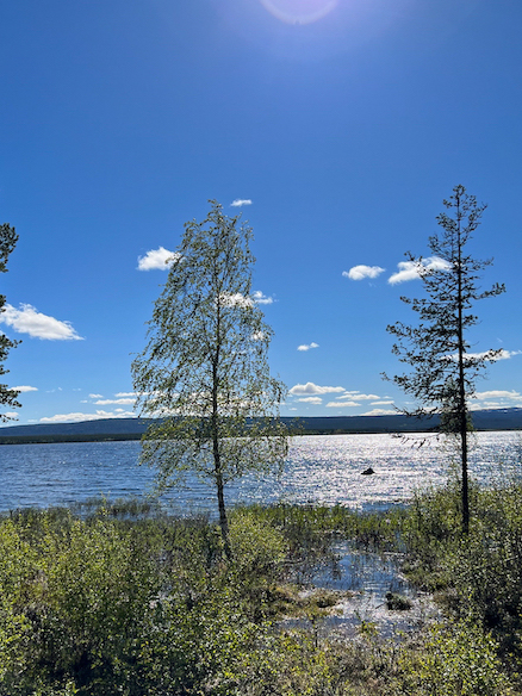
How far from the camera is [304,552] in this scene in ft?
60.5

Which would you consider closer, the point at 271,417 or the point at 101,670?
the point at 101,670

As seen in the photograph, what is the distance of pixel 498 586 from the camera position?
1024 cm

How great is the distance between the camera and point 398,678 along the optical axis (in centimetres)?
739

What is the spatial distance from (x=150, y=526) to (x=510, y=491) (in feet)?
53.8

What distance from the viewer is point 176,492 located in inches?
1604

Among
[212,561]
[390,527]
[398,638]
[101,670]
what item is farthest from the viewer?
[390,527]

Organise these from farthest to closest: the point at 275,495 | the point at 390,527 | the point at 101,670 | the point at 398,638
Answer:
the point at 275,495 → the point at 390,527 → the point at 398,638 → the point at 101,670

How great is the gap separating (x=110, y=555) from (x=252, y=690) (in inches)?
126

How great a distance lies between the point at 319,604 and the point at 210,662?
6.55m

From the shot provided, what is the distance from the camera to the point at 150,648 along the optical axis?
6.68 metres

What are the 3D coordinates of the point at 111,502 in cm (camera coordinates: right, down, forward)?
(-1120, 1163, 3572)

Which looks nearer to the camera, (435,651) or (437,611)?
(435,651)

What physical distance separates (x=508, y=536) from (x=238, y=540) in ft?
23.2

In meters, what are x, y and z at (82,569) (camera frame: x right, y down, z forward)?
(-3.02, 3.76, 8.01)

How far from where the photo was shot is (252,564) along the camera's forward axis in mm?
13768

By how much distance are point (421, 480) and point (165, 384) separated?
52359 mm

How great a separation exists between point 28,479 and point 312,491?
38571 millimetres

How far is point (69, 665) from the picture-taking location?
7.37 m

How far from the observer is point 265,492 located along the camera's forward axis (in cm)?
5070

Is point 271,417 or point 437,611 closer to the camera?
point 437,611

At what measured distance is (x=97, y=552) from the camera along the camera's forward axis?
8.46 m

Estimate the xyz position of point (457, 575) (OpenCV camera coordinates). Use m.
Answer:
(4.76, 5.54, 11.44)
